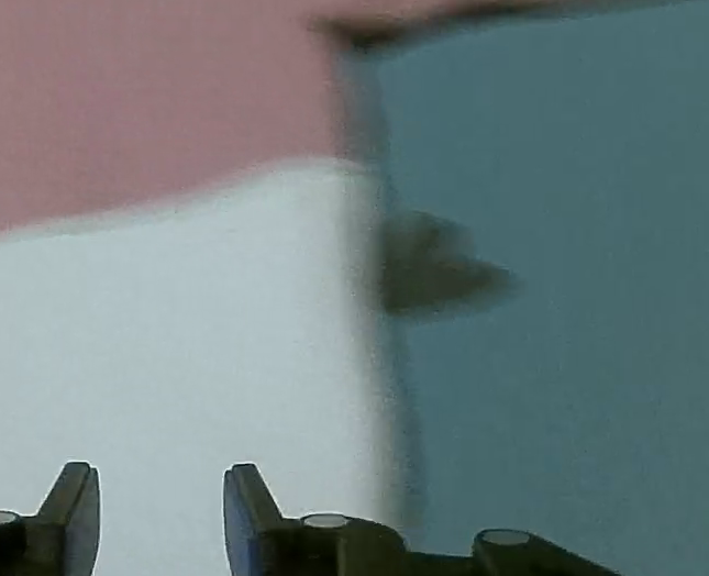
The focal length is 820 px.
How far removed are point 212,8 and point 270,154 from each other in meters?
0.086

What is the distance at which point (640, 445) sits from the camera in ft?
0.706

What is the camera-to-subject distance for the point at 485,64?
0.971 feet

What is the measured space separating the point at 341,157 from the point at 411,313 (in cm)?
5.6

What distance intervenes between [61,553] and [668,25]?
0.293 metres

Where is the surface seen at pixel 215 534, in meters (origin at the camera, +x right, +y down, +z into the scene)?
(-0.035, 0.065, 0.207)

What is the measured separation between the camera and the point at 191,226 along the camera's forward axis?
0.850ft

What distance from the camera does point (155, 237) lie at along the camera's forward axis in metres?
0.259

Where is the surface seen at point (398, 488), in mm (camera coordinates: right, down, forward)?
(13, 54, 218)

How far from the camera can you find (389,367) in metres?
0.238

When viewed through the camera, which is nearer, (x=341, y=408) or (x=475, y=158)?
(x=341, y=408)

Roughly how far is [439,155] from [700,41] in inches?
4.69

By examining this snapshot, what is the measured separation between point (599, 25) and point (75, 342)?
225 millimetres

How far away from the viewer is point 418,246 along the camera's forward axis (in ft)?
0.847

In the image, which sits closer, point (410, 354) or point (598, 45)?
point (410, 354)

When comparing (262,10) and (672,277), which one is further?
(262,10)

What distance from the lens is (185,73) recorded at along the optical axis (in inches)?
11.70

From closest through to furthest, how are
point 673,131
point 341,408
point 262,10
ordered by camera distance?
point 341,408 < point 673,131 < point 262,10

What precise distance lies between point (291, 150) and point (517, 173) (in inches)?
2.96

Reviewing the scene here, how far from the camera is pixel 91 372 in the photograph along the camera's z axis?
23.6cm

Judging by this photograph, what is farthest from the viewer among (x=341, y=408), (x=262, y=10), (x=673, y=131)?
(x=262, y=10)

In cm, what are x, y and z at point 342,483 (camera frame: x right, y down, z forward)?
(-0.2, 5.2, 21.7)

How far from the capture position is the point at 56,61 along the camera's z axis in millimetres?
317
